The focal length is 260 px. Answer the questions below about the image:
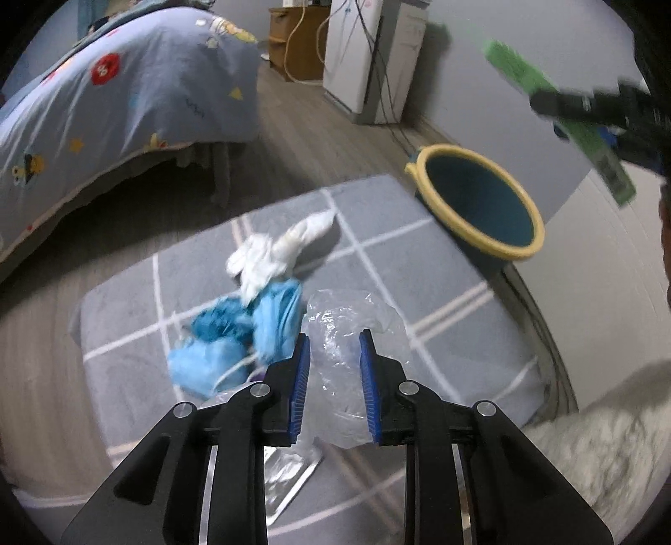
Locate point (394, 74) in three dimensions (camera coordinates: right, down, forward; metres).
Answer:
(0.222, -0.779, 0.748)

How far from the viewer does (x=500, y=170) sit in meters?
0.414

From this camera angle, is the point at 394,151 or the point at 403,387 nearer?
the point at 403,387

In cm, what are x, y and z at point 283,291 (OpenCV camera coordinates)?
(-4.7, 1.3, 22.6)

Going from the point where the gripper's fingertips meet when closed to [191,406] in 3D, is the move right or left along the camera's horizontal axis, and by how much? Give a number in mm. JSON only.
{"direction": "left", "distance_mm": 44}

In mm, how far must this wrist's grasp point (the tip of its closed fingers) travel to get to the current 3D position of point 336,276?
165

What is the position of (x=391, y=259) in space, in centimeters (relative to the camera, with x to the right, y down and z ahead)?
(6.7, -2.1, 30.9)

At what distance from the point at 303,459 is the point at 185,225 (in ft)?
2.001

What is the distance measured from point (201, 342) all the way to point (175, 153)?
0.514 metres

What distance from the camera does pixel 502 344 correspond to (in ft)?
0.857

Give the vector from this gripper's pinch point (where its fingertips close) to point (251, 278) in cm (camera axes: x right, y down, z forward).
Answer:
(-8.2, -3.3, 11.1)

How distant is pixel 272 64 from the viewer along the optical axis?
127.5 cm

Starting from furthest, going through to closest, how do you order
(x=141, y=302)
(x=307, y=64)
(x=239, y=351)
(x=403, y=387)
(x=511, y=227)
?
(x=307, y=64) > (x=511, y=227) > (x=141, y=302) > (x=239, y=351) > (x=403, y=387)

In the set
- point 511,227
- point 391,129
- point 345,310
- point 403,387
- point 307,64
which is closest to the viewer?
point 403,387

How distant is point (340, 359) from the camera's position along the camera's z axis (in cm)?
12.1

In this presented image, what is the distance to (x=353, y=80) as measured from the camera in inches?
31.58

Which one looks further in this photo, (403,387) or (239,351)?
(239,351)

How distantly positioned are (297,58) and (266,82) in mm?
230

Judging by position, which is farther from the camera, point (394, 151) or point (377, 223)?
point (394, 151)

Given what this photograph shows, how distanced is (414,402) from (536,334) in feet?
2.325

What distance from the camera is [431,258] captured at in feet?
1.032

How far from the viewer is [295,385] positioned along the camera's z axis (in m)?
0.080

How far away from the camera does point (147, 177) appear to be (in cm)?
66.3

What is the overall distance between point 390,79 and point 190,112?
2.515 ft

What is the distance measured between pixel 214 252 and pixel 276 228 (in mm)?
83

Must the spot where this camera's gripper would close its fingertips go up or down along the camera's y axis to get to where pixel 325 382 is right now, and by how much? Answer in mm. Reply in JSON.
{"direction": "down", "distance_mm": 19}

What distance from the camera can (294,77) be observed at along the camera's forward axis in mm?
1153
